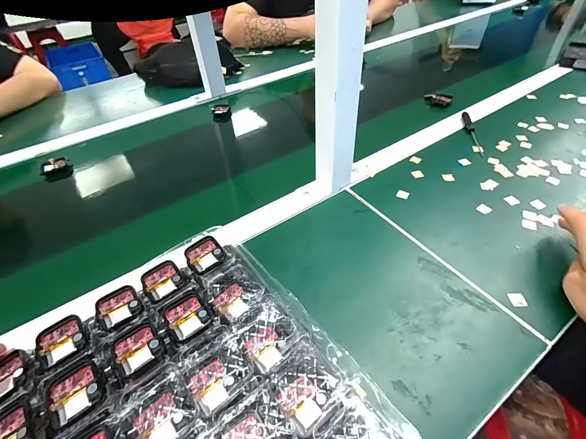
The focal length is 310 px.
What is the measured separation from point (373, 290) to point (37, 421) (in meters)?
0.319

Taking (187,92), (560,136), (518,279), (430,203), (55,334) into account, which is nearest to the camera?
(55,334)

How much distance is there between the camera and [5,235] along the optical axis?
2.841 feet

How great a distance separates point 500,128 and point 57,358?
2.352 feet

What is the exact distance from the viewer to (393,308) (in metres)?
0.337

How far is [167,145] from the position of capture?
2.517 ft

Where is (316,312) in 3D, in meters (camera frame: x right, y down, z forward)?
(0.026, 0.103, 0.343)

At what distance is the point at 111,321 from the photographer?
29.0 centimetres

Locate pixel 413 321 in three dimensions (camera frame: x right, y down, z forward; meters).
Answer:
(0.128, 0.108, 0.325)

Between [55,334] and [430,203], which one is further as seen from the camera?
[430,203]

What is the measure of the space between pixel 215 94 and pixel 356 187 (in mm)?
452

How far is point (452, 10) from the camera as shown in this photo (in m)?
1.275

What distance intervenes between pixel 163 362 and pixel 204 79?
0.651 meters

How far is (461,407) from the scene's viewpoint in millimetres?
268

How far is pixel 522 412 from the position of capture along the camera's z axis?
86.9 cm

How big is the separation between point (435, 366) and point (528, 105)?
610 mm

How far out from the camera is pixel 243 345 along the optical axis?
27.1 centimetres

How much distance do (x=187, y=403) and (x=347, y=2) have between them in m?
0.388

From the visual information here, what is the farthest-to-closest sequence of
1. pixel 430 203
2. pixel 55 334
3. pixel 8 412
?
pixel 430 203 > pixel 55 334 > pixel 8 412

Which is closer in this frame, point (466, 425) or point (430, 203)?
point (466, 425)

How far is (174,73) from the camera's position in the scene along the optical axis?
2.505ft

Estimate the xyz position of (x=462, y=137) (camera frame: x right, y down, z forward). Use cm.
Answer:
(30.5, -14.7, 55.2)
